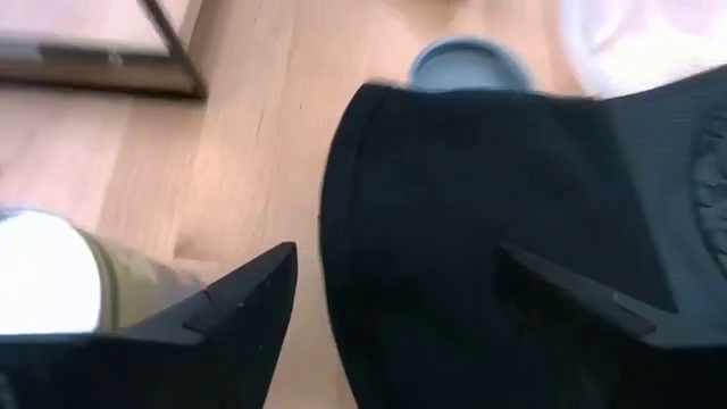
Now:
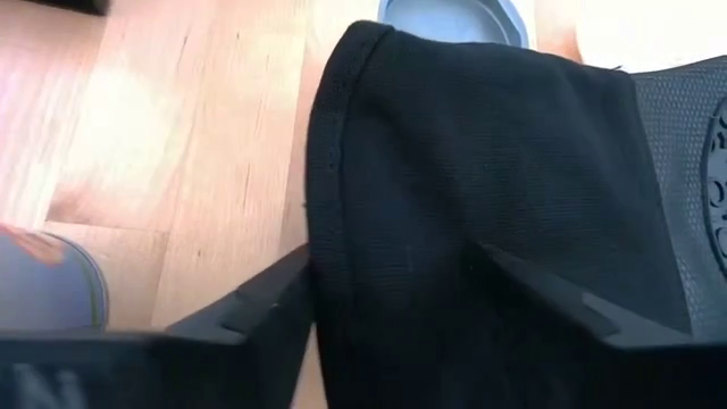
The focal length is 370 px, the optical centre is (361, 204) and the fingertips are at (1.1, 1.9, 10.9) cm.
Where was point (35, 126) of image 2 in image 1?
[162, 191]
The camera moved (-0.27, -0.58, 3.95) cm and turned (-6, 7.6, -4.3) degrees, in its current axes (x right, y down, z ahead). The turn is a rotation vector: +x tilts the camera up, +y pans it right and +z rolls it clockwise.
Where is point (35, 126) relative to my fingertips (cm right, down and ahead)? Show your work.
In image 1: (162, 191)
Lens distortion: small
With the camera's turn undone = (162, 191) rotated by (6, -7.6, 4.3) degrees = (94, 131)
Shift in x = 94 - 35 = 59 px
Pixels from centre = 94 - 361 = -267 px
Depth = (focal length × move right - pixels from centre × move ahead) / shift = (370 × (-0.27) - (-267) × 3.95) / 59 = (-99.9 - (-1054.65)) / 59 = 954.75 / 59 = 16.2 cm
Right of the camera ≈ -14.5 cm
Down from the camera ≈ -3.4 cm
From the fingertips = (right, down, depth) - fingertips = (-14.5, -3.4, 16.2) - (1.1, 1.9, 10.9) = (-15.6, -5.3, 5.3) cm
Is that point where the fingertips would close? no
